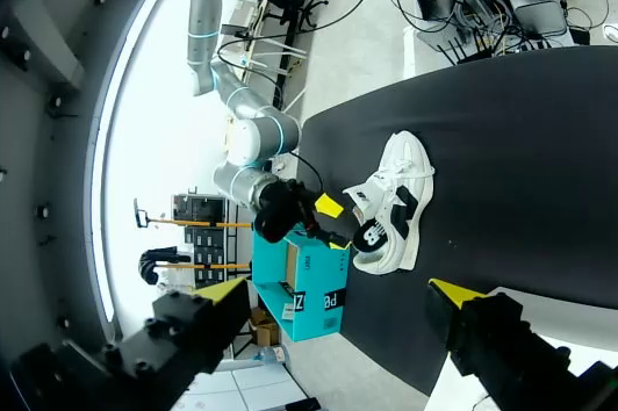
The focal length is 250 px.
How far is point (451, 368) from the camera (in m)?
0.257
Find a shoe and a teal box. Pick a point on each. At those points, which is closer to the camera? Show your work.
Shoe: at (394, 196), depth ≈ 42.8 cm
Teal box: at (320, 273), depth ≈ 60.3 cm
Compare the depths: 42.8 < 60.3
Closer to the camera: shoe
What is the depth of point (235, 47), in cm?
284.7
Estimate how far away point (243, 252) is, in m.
3.281
